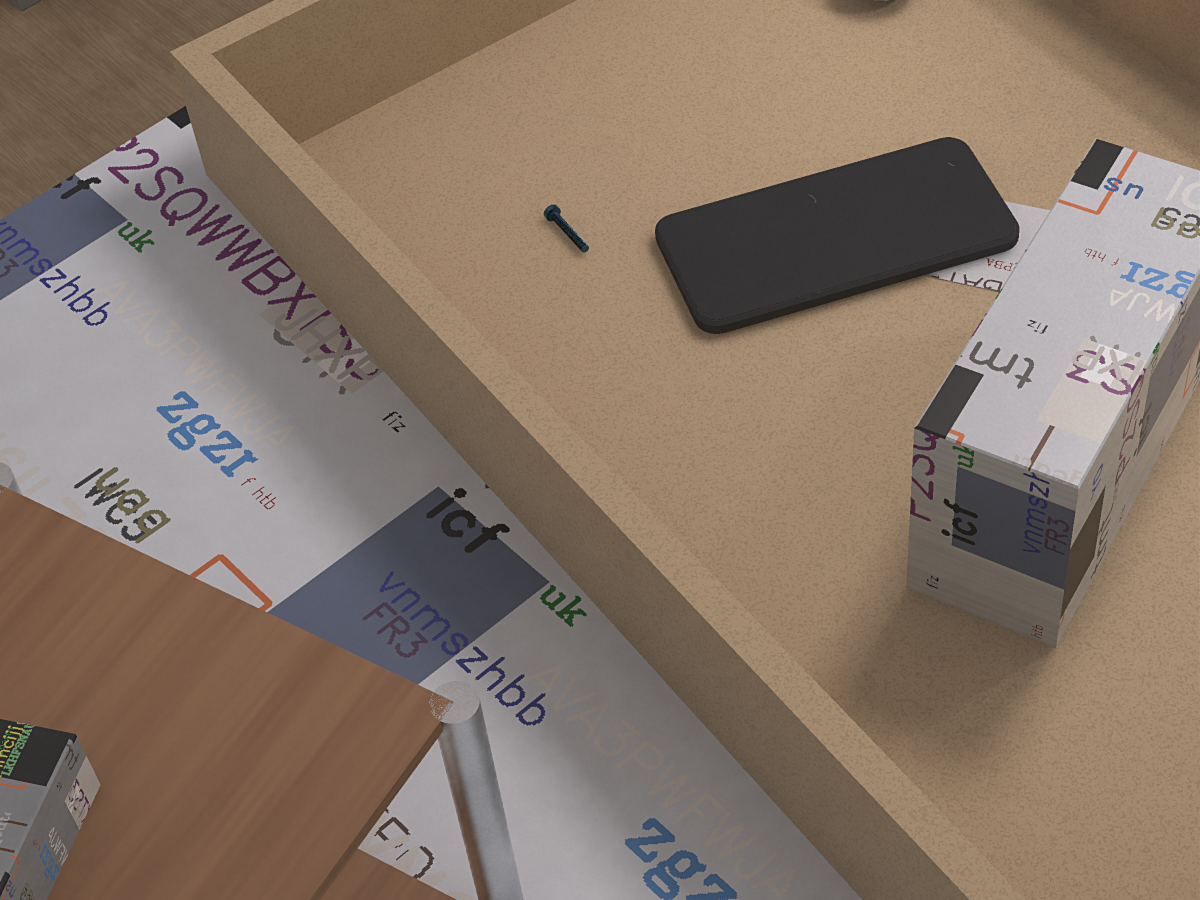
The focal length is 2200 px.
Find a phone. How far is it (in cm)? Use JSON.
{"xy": [834, 234], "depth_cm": 96.2}
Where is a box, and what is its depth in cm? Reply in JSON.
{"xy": [1061, 398], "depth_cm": 77.8}
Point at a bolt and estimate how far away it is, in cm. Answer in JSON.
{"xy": [556, 217], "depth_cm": 98.8}
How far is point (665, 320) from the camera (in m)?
0.95
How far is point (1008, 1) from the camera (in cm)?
106.6
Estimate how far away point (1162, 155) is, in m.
0.99
